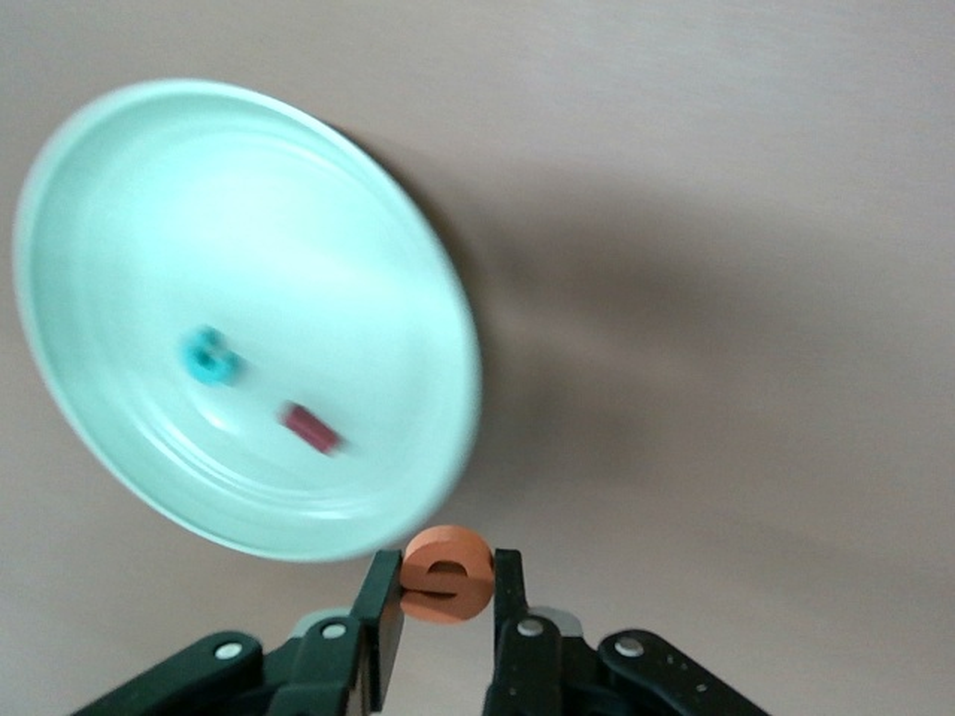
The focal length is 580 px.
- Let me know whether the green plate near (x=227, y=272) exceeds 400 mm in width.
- No
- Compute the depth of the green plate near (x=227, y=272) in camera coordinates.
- It's roughly 24.3 cm from the lens.
